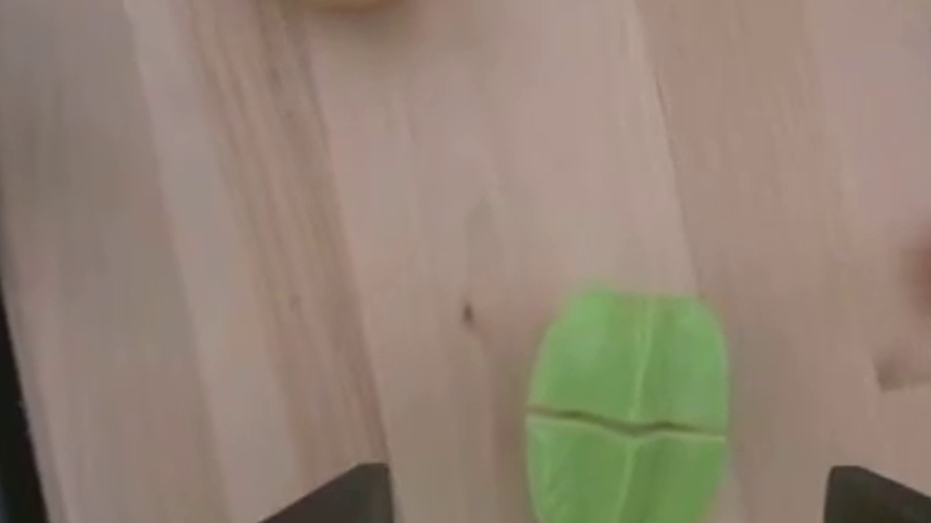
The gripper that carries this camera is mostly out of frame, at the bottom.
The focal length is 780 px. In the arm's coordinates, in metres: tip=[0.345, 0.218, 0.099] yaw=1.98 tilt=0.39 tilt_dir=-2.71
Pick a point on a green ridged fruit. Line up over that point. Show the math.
Green ridged fruit: at (624, 431)
Where the gripper would land: (603, 457)
Error right in the picture ~ 0.005 m
Error up in the picture ~ 0.007 m
Picture right, in the arm's axes = (cos(yaw), sin(yaw)) = (cos(1.98), sin(1.98)) = (-0.398, 0.917)
Picture up, in the arm's axes = (-sin(yaw), cos(yaw)) = (-0.917, -0.398)
Move = error right * picture right + error up * picture up = 0.005 * (-0.398, 0.917) + 0.007 * (-0.917, -0.398) = (-0.008, 0.002) m
Target = tip + move = (0.345, 0.218) + (-0.008, 0.002) = (0.337, 0.220) m
Length of the move = sqrt((-0.008)**2 + 0.002**2) = 0.008 m
Lined up before the move (within 0.02 m)? 0.008 < 0.02, so yes
